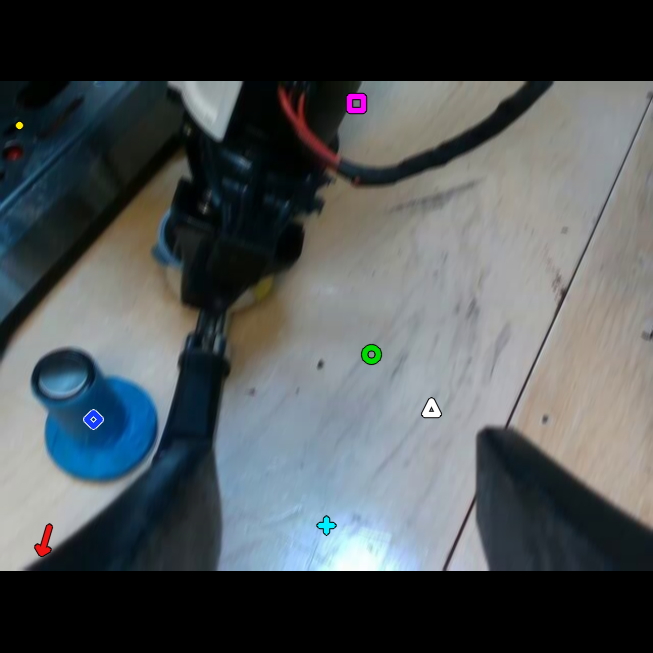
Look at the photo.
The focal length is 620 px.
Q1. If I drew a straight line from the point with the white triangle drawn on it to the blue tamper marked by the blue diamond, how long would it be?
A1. Just about 6.5 in.

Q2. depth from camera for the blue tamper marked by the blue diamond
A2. Close to 10.2 in.

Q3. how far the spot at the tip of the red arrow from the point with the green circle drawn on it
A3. ~7.3 in

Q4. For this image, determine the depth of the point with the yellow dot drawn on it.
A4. The depth is 12.7 in.

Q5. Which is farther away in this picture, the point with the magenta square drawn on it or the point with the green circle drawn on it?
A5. The point with the magenta square drawn on it lies farther out.

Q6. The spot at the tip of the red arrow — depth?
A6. Approximately 10.9 in.

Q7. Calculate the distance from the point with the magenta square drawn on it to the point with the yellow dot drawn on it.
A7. Straight line: 8.4 in.

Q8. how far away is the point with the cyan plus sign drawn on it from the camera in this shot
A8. 11.5 in.

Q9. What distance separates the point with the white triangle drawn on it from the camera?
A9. It's roughly 12.8 in from the lens.

